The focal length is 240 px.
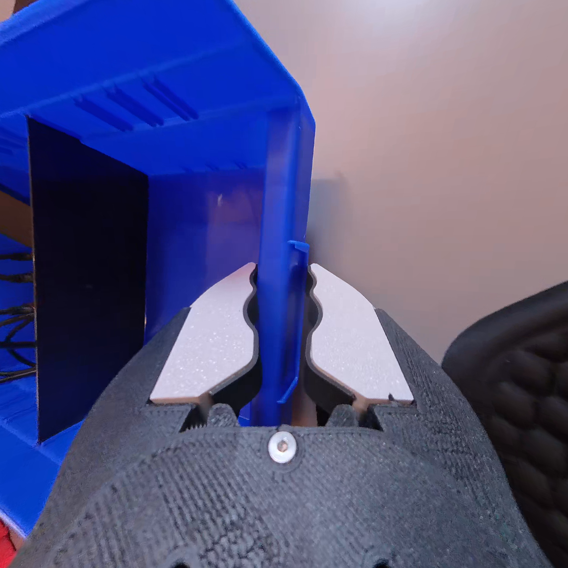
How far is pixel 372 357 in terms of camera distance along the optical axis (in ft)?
0.245

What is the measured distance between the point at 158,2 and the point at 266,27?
122mm

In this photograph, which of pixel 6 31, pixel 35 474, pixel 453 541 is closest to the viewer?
pixel 453 541

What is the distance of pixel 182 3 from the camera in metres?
0.070

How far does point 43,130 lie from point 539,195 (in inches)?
10.35

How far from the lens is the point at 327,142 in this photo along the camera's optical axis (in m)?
0.146

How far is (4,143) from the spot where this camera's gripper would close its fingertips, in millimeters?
212

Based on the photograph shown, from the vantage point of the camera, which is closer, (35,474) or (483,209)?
(483,209)

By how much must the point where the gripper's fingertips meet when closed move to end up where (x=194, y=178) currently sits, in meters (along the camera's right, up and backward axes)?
(-0.067, 0.070, -0.034)

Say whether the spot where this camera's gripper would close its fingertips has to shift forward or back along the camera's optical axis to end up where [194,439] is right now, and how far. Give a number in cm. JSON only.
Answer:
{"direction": "back", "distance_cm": 9.3}

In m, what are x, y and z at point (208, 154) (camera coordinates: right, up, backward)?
(-0.048, 0.083, -0.153)

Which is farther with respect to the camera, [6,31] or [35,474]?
[35,474]

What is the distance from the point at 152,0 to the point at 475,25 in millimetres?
145

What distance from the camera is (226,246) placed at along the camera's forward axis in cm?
17.2

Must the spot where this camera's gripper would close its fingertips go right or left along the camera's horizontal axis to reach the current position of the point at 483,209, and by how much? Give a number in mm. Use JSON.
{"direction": "right", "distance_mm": 101}

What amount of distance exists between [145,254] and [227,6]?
176 mm

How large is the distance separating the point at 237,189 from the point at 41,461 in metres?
0.212

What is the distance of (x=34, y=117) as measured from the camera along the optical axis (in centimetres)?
13.2

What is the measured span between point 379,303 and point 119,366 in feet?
0.687

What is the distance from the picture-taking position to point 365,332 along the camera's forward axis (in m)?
0.083

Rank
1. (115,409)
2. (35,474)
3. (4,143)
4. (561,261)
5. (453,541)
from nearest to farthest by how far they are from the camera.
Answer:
(453,541)
(115,409)
(561,261)
(35,474)
(4,143)

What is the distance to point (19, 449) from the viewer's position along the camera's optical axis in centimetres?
15.4

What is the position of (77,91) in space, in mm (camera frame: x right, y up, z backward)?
(-95, 89, -110)

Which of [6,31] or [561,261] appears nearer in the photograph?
[6,31]

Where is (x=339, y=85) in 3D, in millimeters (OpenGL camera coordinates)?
(33, 118, -141)

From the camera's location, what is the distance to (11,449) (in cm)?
15.2

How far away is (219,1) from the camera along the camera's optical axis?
6.9 cm
